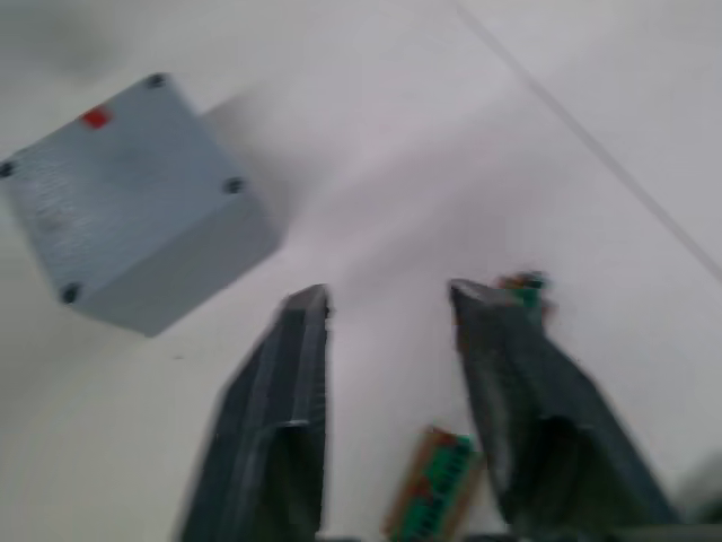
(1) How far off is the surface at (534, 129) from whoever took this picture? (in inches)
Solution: 8.6 inches.
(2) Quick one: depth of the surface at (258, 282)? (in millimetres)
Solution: 197 millimetres.
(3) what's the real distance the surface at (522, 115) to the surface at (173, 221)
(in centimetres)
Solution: 17.4 centimetres.
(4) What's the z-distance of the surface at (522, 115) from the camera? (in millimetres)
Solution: 222 millimetres.
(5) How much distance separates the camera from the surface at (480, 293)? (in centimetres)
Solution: 9.0 centimetres.
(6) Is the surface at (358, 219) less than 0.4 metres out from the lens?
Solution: Yes.
